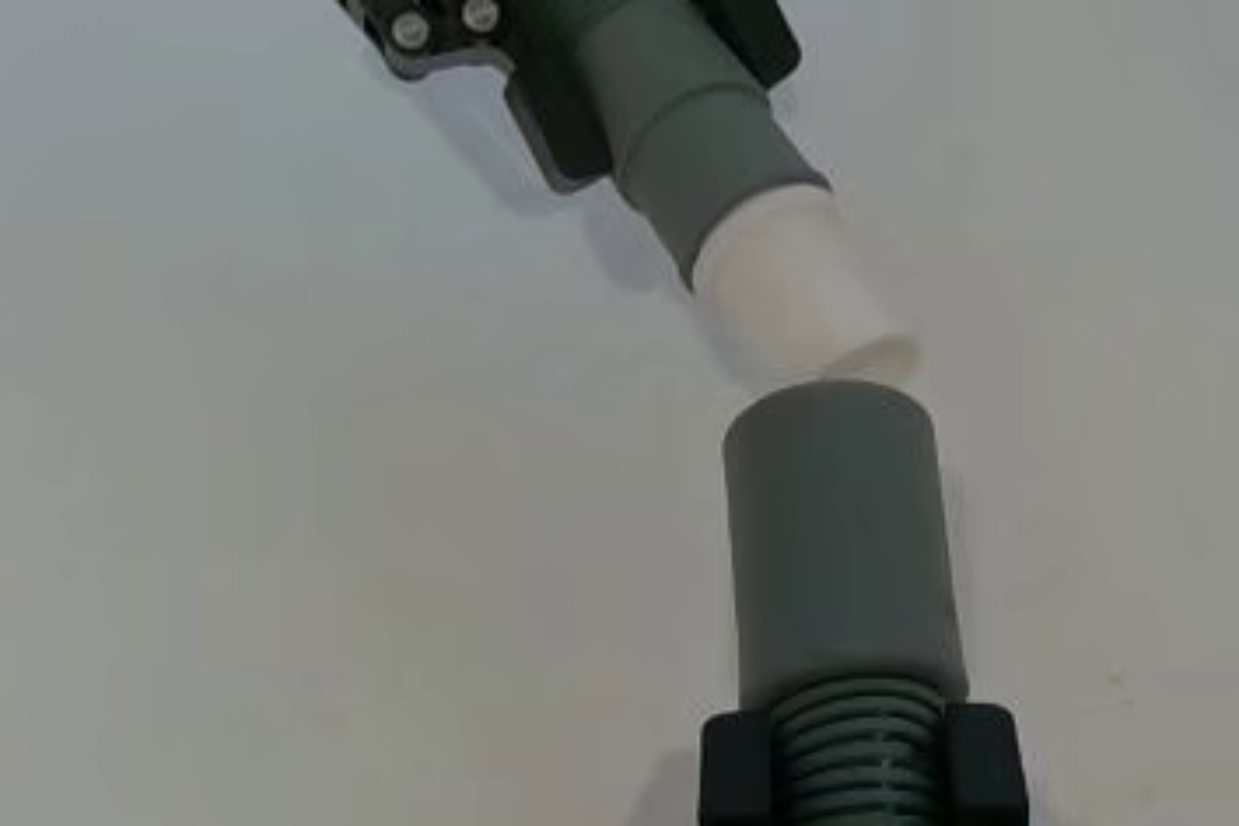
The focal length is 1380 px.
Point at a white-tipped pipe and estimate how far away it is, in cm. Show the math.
Location: (785, 288)
Opposite edges: (743, 207), (837, 375)
Span in the image = √((837 − 743)² + (375 − 207)²) = 193 px
Real span ≈ 2.4 cm
Depth = focal length × real span / span in the image = 1380 × 2.4 / 193 = 17.2 cm
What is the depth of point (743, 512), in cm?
17.5
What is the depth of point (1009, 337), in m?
0.287
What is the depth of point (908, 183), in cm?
30.1
